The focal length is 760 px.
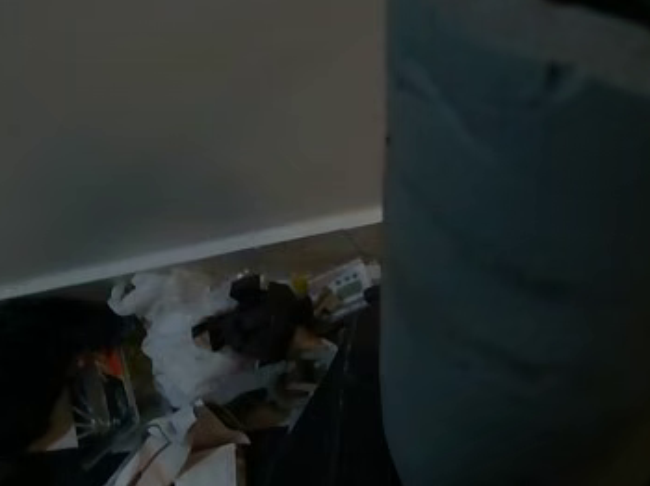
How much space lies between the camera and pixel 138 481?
74.7 centimetres

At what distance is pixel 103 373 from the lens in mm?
802

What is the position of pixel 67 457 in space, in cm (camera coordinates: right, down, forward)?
(-25.5, 21.6, 81.7)

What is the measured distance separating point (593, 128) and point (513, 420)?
0.073 feet

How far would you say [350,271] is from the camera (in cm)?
72.7

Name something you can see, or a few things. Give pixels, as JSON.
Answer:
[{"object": "grey foam broom handle", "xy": [584, 262]}]

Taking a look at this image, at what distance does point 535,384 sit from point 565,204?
0.045 feet

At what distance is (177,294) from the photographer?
76.6 cm

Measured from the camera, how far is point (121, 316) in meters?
0.801

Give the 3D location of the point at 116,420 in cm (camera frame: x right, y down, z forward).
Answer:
(-20.2, 17.5, 79.2)

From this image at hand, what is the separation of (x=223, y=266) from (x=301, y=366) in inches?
5.00

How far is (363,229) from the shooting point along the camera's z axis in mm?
702

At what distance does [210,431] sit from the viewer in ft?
2.392

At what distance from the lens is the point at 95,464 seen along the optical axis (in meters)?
0.800
